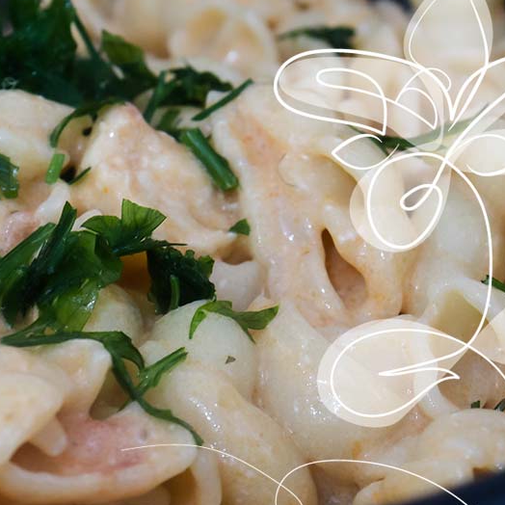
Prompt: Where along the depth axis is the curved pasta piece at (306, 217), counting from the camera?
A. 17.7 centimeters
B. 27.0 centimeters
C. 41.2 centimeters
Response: B

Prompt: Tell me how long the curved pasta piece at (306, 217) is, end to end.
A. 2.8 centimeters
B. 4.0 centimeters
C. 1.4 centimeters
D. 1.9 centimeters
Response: B

